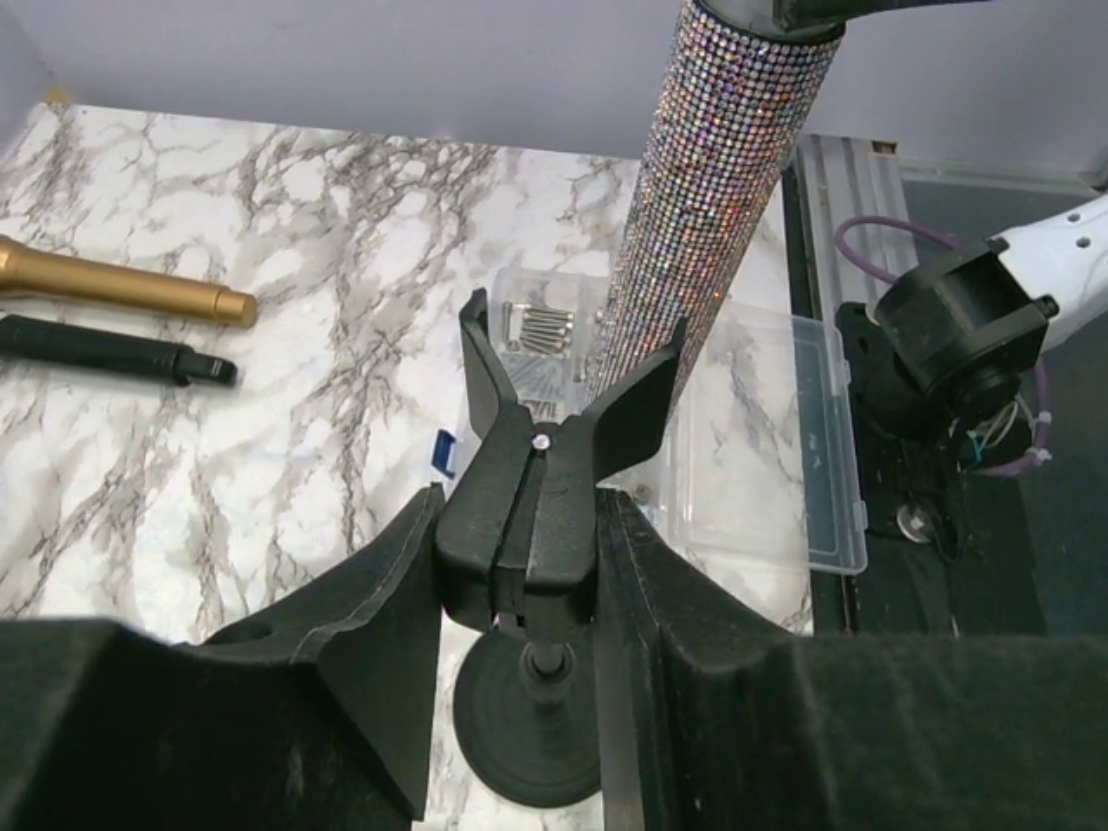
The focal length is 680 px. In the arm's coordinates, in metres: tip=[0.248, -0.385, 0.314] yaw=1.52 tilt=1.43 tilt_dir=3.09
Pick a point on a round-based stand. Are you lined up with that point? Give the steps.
Round-based stand: at (516, 714)
Going straight down, the gripper lands at: (529, 509)
Gap right in the picture ≈ -0.014 m
Gap up in the picture ≈ 0.000 m
Picture right, in the arm's axes = (cos(yaw), sin(yaw)) = (cos(1.52), sin(1.52)) = (0.051, 0.999)
Picture up, in the arm's axes = (-sin(yaw), cos(yaw)) = (-0.999, 0.051)
Move = gap right * picture right + gap up * picture up = -0.014 * (0.051, 0.999) + 0.000 * (-0.999, 0.051) = (-0.001, -0.014) m
Goal = tip + move = (0.248, -0.385) + (-0.001, -0.014) = (0.247, -0.399) m
Distance to move = sqrt((-0.001)^2 + (-0.014)^2) = 0.014 m
Lined up (within 0.02 m)? 0.014 < 0.02, so yes
